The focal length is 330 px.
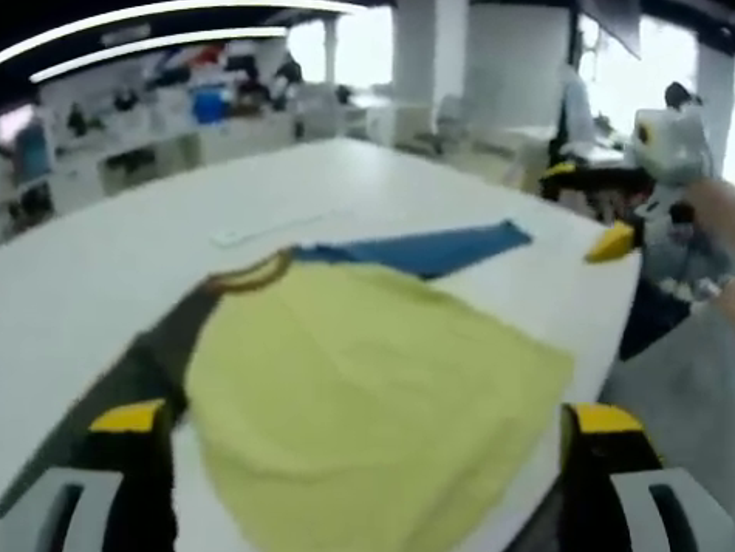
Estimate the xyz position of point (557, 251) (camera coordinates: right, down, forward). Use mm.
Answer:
(367, -46, 558)

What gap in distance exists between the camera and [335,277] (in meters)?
0.464

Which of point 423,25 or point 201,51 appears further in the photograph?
point 201,51

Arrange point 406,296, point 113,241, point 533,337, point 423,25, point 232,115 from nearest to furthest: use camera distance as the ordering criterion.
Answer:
point 533,337
point 406,296
point 113,241
point 232,115
point 423,25

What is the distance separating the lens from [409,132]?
144.73 inches

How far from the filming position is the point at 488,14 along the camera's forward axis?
353.6cm

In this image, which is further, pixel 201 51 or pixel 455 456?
pixel 201 51

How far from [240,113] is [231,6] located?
3791 millimetres

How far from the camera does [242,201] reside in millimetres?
707

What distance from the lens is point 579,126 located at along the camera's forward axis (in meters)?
0.778

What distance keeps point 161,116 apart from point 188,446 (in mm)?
2447

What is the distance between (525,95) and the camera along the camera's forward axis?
3.806 metres

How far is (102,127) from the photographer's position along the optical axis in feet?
11.074

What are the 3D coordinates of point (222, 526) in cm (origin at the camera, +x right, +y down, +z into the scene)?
(-11.2, 19.7, 18.3)

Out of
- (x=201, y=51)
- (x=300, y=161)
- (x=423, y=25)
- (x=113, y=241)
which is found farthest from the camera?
(x=201, y=51)

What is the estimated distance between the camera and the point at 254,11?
405.9 centimetres

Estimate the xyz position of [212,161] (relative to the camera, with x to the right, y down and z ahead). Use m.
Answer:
(-1.132, -0.834, 2.119)

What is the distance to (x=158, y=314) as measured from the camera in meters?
0.382

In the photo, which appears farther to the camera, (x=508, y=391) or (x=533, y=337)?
(x=533, y=337)

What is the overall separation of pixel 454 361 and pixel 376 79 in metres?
5.164

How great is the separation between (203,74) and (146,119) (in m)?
3.775

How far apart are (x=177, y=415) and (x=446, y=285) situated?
382 millimetres

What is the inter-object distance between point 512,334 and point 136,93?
6.263 meters
